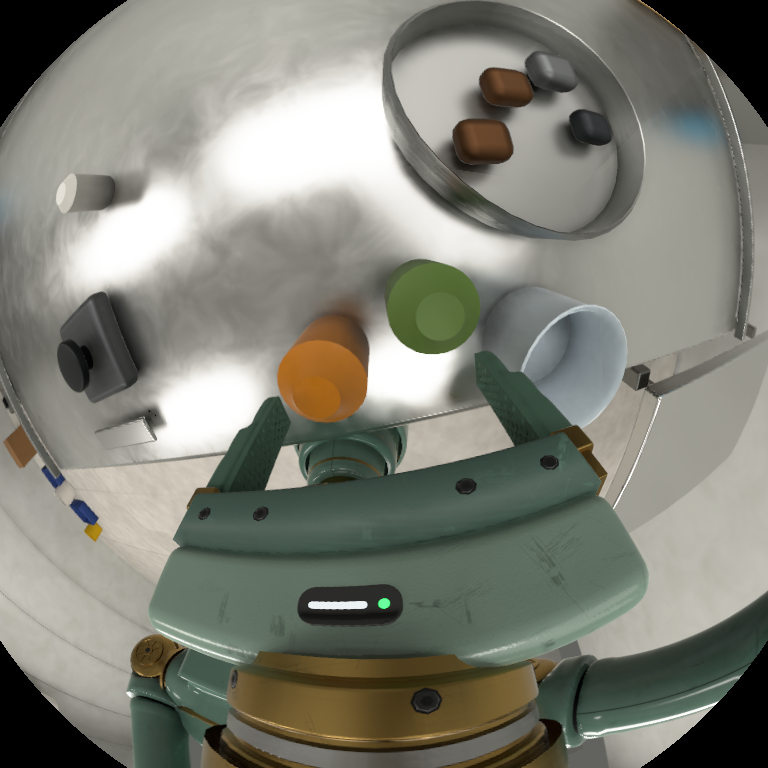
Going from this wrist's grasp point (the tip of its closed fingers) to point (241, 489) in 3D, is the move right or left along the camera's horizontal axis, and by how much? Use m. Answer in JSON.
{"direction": "left", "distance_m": 0.053}

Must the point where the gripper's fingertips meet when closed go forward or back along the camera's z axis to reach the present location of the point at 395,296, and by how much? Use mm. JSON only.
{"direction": "forward", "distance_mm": 23}

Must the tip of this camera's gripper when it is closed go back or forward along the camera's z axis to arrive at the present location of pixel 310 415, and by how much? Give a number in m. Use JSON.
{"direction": "forward", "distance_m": 0.035}

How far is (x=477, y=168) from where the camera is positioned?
0.18m

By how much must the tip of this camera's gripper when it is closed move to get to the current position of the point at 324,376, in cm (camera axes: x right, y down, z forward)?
(-3.4, -0.8, 2.3)

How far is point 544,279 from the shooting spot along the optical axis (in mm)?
230

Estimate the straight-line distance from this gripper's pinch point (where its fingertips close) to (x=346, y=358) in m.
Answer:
0.04

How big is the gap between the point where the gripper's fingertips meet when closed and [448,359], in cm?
13.7

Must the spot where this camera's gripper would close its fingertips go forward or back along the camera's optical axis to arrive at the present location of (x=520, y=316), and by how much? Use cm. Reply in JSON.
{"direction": "forward", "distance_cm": 4.5}

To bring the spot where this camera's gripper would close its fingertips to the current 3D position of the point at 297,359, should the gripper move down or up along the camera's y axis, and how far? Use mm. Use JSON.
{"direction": "up", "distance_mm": 20}

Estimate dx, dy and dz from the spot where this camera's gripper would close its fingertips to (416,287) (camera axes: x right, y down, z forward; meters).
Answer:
(0.024, -0.064, 0.015)

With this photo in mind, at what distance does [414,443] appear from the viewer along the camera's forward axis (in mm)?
1410

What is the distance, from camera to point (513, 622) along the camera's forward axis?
2.8 centimetres

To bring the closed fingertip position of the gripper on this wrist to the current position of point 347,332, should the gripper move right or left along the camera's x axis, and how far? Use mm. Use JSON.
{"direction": "left", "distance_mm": 25}

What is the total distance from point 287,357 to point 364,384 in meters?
0.06

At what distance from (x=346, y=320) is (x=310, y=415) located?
0.10 meters

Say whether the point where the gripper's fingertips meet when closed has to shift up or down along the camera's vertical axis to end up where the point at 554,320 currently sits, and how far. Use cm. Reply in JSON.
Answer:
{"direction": "up", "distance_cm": 4.6}

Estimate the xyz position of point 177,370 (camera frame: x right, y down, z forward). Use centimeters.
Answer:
(-24.2, -1.6, 26.4)

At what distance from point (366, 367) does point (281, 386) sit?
65 mm

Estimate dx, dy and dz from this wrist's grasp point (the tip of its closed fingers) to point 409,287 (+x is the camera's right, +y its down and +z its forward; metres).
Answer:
(0.020, -0.065, 0.018)
